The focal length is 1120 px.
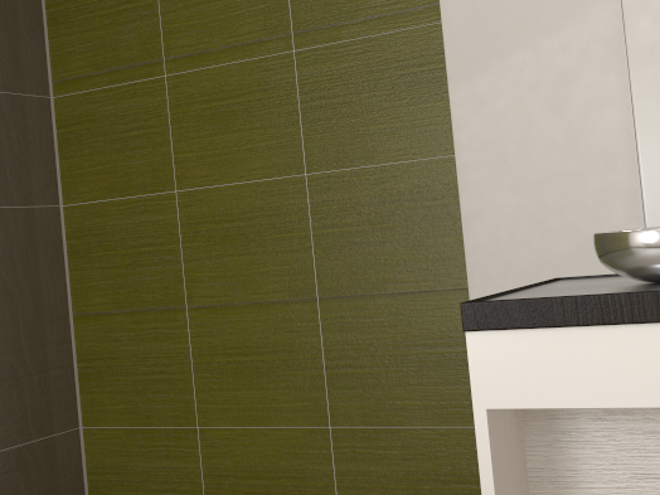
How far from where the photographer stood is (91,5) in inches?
160

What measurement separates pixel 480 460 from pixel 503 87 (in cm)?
161

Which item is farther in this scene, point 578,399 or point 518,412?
point 518,412

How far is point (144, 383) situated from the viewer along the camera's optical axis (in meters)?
4.04

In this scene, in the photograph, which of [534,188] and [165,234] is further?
[165,234]

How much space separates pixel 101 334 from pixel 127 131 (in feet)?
2.50

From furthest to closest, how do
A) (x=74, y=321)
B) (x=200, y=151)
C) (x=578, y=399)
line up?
(x=74, y=321)
(x=200, y=151)
(x=578, y=399)

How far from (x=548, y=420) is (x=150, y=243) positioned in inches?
82.7

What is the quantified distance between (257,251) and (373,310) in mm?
465

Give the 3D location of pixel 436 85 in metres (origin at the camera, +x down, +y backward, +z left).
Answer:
(-0.51, -3.50, -0.33)

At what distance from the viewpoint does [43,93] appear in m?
4.12

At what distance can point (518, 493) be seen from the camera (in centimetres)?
219

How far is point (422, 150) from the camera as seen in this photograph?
3.53 m

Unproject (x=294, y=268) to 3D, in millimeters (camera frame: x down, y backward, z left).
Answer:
(71, -3745, 121)

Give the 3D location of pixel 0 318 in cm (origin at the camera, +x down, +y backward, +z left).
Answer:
(25, -383, 115)

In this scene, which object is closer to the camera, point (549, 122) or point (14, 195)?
point (549, 122)

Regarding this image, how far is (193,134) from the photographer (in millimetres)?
3897

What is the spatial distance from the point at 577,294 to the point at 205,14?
2166 mm

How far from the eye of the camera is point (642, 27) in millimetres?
3227

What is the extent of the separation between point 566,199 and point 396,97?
0.63 m

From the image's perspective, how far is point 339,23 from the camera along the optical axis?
11.9 ft

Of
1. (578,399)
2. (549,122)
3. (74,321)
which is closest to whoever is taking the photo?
(578,399)

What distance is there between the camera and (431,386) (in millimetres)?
3552
